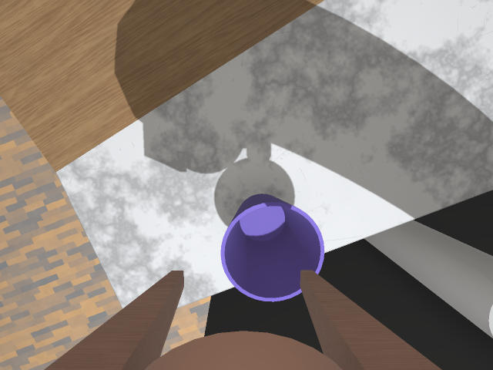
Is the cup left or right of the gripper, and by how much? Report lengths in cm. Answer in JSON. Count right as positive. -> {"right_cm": 3.0}
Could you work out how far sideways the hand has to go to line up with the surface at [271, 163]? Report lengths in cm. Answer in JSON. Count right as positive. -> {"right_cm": 3.2}
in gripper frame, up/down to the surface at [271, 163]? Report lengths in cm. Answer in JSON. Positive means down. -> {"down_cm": -5.1}
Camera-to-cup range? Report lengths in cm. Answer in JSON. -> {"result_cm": 31.1}
